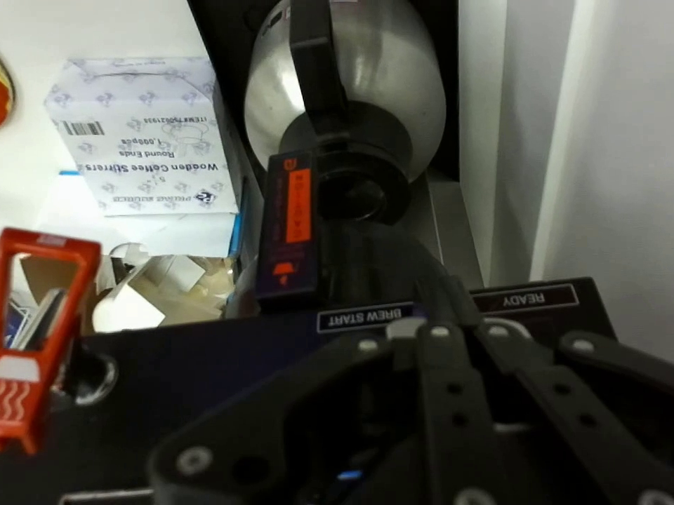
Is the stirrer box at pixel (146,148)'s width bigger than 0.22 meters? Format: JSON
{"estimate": false}
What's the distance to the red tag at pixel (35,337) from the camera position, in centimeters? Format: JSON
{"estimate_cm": 15.1}
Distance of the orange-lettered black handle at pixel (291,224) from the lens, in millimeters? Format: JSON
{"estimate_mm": 213}
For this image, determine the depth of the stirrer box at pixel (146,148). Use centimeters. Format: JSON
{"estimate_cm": 48.3}
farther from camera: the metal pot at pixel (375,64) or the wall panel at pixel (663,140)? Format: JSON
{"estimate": "metal pot"}
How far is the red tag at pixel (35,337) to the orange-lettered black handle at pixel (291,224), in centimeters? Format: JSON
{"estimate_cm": 10.0}
